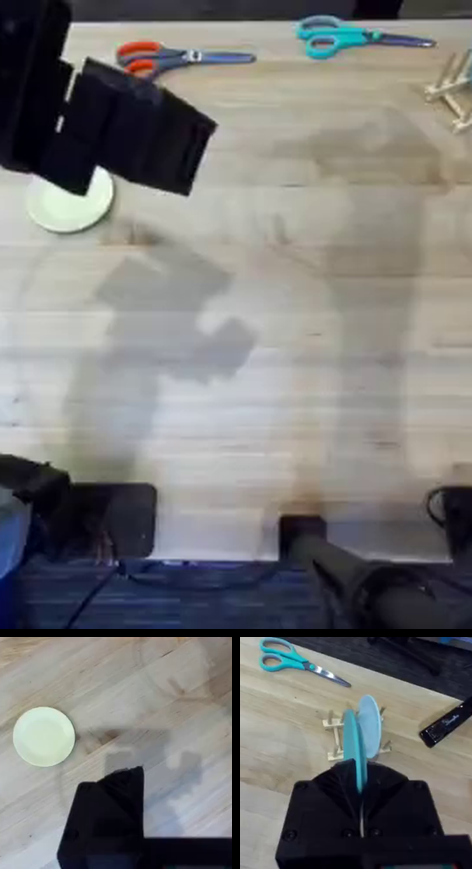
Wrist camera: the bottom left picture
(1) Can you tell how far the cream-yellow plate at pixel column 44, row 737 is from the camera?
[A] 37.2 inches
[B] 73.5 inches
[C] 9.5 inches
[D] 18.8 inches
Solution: D
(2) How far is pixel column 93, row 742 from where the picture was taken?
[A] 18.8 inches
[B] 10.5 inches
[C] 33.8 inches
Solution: A
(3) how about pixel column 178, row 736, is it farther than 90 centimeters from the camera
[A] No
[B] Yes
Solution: A
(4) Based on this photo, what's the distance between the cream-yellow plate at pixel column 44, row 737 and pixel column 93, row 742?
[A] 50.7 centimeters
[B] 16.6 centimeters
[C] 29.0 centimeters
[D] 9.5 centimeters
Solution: D
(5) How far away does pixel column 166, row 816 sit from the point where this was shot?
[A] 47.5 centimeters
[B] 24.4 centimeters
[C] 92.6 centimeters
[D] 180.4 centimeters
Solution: A
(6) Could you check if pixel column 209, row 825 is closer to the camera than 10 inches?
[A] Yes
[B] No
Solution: B
